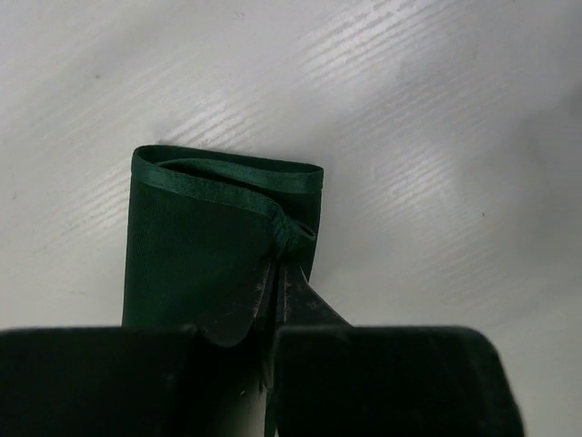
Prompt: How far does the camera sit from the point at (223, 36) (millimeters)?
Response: About 140 mm from the camera.

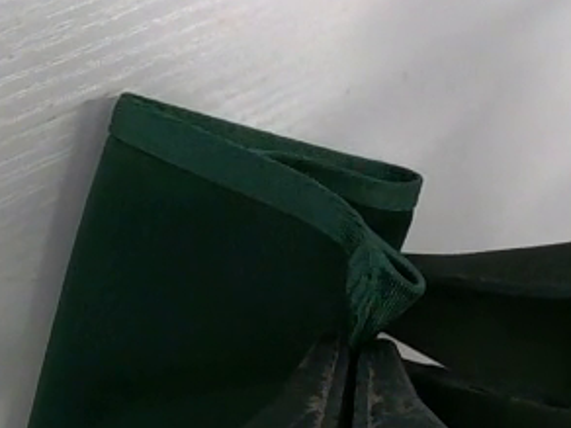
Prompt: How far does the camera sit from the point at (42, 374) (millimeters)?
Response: About 167 mm from the camera.

